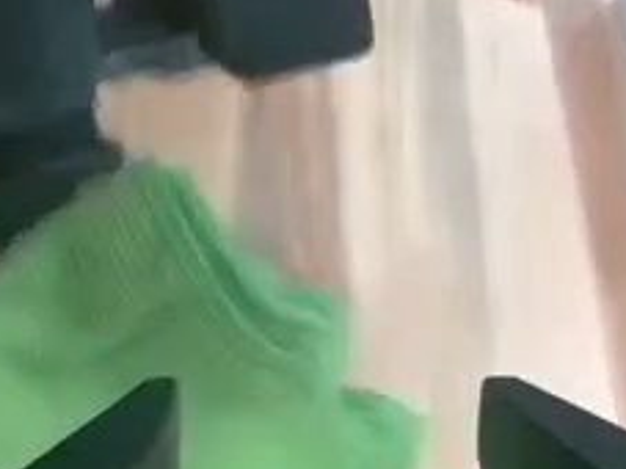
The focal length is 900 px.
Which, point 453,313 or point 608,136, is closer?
point 453,313

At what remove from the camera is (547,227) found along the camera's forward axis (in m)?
0.32

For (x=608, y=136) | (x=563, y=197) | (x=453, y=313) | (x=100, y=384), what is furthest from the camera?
(x=608, y=136)

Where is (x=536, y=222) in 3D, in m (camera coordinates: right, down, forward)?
(0.077, -0.004, 0.318)

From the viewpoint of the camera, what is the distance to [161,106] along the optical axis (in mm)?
275

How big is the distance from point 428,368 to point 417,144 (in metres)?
0.09

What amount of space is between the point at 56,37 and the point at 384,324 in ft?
0.57

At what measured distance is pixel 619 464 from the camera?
0.08 m

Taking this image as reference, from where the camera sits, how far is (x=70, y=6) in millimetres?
103

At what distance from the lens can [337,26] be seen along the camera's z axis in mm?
173

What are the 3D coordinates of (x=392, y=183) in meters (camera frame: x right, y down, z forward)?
(0.026, -0.017, 0.299)

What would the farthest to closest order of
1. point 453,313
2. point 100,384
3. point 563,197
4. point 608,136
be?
point 608,136 → point 563,197 → point 453,313 → point 100,384

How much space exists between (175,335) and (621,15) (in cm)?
31.2

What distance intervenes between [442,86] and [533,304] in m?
0.09

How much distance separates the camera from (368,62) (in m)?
0.33

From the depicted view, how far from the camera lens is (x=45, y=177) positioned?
16.1cm

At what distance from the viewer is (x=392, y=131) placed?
314 millimetres

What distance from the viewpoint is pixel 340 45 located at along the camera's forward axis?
0.17 metres

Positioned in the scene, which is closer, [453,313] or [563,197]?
[453,313]

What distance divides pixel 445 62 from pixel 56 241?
214 mm

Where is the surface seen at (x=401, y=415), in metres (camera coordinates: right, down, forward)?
(0.023, 0.048, 0.240)

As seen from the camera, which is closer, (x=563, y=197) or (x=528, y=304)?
(x=528, y=304)

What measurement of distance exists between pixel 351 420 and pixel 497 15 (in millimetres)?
221
